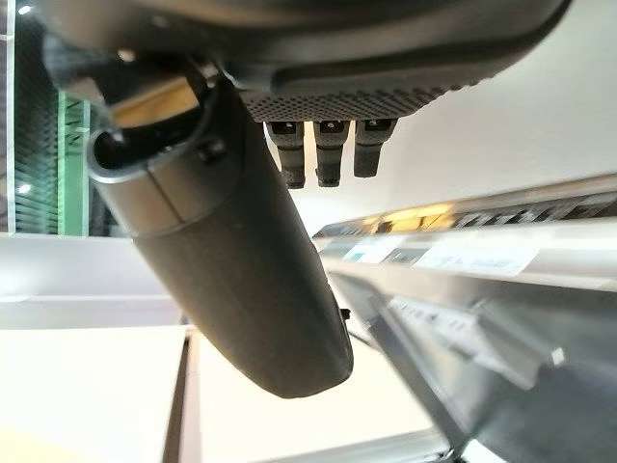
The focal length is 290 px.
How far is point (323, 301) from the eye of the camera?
9.0 centimetres

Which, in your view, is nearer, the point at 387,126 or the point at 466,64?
the point at 466,64

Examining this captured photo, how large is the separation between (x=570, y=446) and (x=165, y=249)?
0.247 metres

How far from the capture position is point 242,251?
6.7cm

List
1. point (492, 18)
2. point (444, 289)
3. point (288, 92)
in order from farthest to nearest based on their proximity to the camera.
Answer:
point (444, 289), point (288, 92), point (492, 18)

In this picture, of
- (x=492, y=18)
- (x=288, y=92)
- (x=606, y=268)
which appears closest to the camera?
(x=492, y=18)

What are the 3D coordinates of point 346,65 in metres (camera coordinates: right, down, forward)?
(0.008, -0.037, 0.060)

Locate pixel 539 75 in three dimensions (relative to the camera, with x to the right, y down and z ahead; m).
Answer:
(0.154, -0.111, 0.192)

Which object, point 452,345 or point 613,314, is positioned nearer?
point 613,314

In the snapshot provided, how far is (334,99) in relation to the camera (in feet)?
0.243

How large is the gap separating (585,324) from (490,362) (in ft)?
0.215

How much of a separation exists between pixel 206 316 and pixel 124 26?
0.064 m

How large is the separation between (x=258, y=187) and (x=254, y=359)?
0.172 ft

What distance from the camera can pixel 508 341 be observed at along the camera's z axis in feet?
0.476

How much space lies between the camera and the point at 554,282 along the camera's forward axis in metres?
0.102

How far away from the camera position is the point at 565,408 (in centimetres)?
15.1

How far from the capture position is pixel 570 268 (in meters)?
0.103

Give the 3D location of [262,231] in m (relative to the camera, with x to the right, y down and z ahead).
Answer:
(-0.010, -0.003, 0.067)

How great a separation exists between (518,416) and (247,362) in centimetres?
20.2

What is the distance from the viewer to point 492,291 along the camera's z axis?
5.06 inches

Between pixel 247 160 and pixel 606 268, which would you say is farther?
pixel 606 268

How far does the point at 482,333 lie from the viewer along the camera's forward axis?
15.2 cm

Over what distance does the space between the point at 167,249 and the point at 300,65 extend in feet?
0.161
